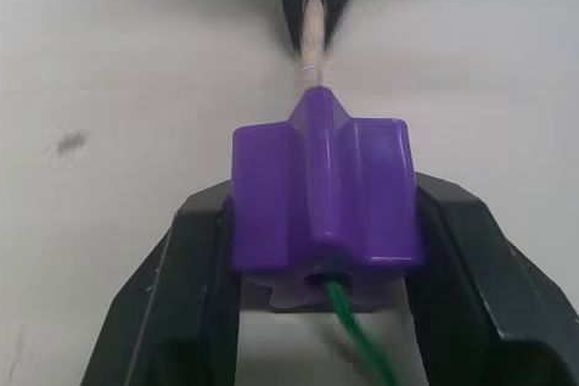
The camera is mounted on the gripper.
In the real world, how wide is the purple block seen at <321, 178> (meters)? 0.030 m
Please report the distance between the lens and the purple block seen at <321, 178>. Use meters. 0.074 m
